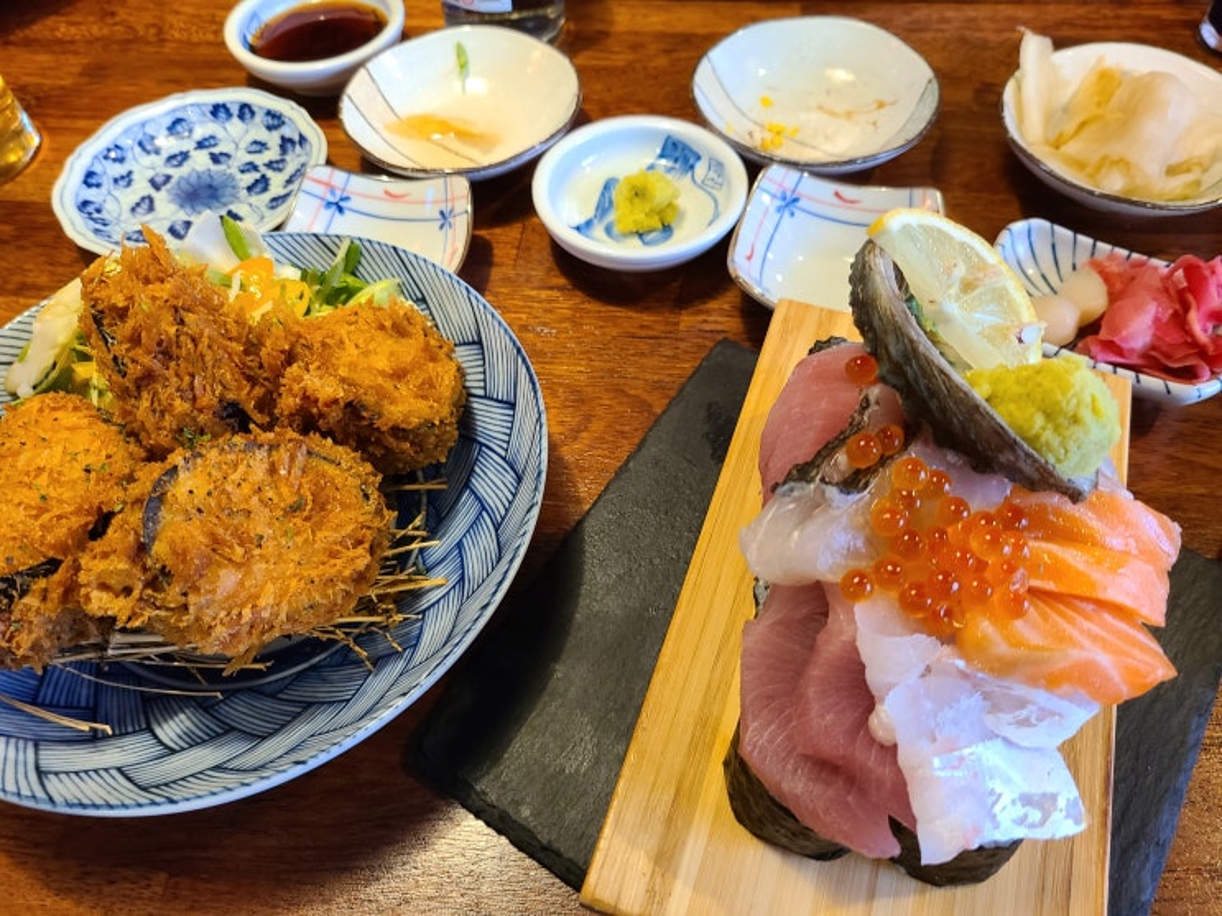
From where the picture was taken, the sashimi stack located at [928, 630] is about 23.1 cm away.
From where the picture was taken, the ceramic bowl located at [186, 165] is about 47.3 cm away.
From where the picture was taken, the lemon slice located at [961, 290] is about 27.5 cm away.
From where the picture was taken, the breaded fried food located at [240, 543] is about 26.5 cm away.
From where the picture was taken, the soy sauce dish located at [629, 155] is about 45.4 cm away.
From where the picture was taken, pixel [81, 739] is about 27.4 cm away.
